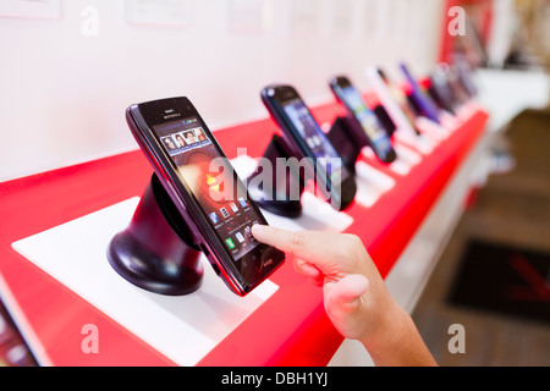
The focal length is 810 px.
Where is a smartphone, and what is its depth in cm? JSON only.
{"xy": [204, 191], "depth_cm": 47.6}
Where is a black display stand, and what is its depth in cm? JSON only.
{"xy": [157, 247], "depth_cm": 47.5}
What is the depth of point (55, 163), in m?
0.587
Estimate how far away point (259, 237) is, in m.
0.483
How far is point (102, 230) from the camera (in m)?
0.514
